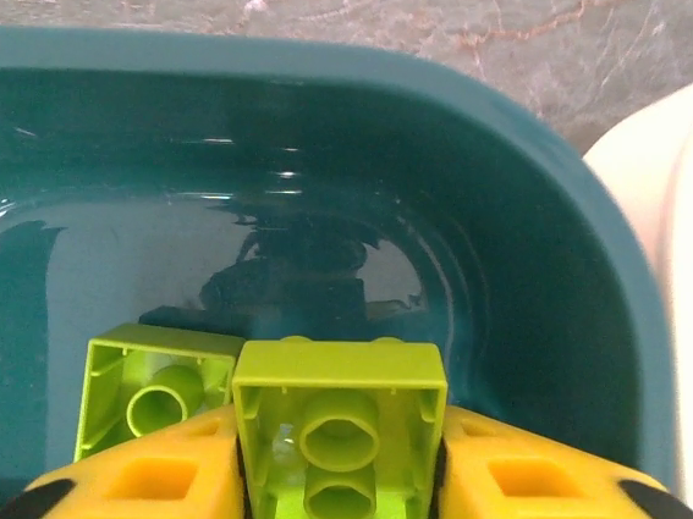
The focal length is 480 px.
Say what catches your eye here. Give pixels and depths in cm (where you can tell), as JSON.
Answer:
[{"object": "white container", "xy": [656, 204]}, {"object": "olive-green lego", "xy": [339, 431], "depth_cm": 7.9}]

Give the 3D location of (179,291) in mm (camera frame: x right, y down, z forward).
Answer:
(-44, 8, 126)

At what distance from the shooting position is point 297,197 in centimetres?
12.5

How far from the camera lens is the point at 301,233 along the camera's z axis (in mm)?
127

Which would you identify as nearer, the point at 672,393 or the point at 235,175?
the point at 672,393

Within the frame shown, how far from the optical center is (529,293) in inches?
3.81

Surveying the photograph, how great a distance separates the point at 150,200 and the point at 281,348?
6.6 centimetres

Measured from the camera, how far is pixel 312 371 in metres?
0.07

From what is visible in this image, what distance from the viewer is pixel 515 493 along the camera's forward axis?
0.228 feet

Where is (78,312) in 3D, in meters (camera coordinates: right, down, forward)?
(-0.070, 0.014, 0.124)

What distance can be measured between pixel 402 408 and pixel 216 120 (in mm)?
59

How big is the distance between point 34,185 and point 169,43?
75 millimetres

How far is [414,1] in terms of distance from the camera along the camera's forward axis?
127 mm

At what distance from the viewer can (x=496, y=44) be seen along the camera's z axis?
0.13 metres

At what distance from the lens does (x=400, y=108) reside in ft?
0.23

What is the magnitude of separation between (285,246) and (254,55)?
0.07 metres

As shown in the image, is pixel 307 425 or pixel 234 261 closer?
pixel 307 425

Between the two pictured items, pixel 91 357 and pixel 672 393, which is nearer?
pixel 672 393
